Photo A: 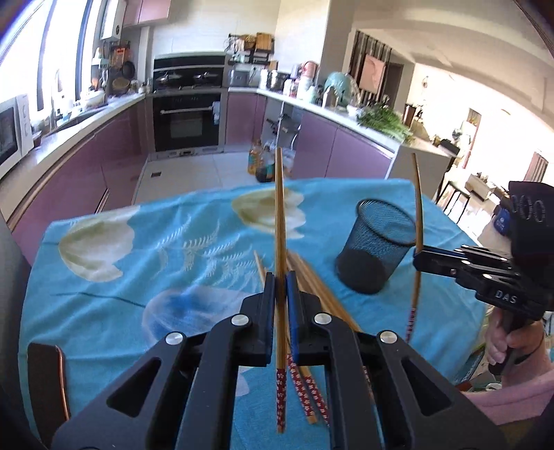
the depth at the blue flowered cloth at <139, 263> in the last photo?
23.0 centimeters
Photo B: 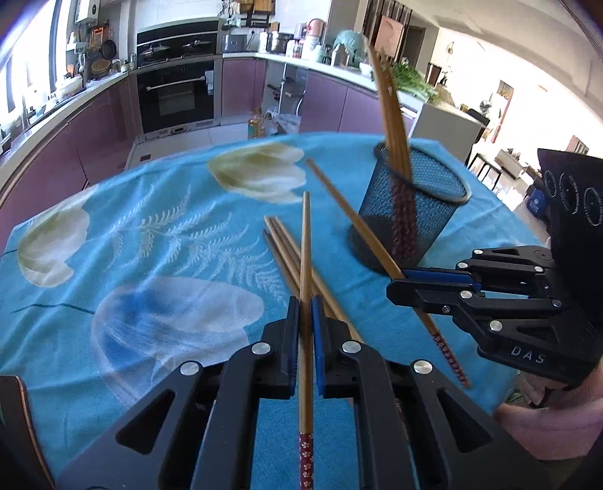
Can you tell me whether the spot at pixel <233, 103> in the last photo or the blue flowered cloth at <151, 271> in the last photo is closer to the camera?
The blue flowered cloth at <151, 271> in the last photo
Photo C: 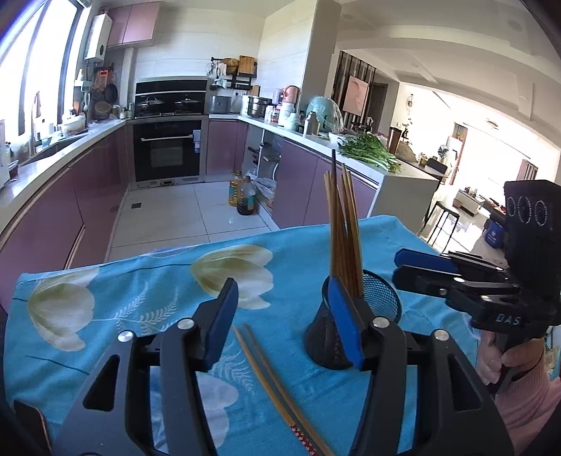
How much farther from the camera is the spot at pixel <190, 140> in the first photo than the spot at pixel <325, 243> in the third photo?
168.8 centimeters
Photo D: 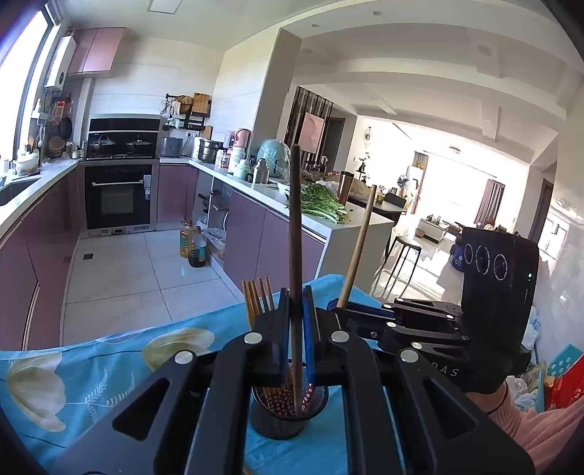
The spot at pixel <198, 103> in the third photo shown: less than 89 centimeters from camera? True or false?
False
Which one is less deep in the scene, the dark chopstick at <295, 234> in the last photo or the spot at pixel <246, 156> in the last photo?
The dark chopstick at <295, 234> in the last photo
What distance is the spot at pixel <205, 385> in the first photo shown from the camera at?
4.5 centimeters
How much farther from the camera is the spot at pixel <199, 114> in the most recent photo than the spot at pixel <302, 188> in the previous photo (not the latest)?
104.8 centimeters
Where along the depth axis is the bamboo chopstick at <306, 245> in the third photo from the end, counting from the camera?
15.4 centimeters
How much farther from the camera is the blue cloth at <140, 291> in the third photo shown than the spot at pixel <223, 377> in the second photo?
17.1 centimeters
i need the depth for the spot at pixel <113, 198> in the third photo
135.5 centimeters
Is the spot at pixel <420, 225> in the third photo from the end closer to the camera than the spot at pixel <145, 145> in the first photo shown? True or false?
True
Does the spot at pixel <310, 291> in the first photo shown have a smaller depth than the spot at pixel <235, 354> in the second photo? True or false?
False
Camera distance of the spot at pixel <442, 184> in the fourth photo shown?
449.0 centimeters
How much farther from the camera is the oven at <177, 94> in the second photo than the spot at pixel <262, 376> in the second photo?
151.0 centimeters
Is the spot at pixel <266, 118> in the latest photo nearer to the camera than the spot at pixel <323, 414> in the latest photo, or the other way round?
The spot at pixel <323, 414> in the latest photo
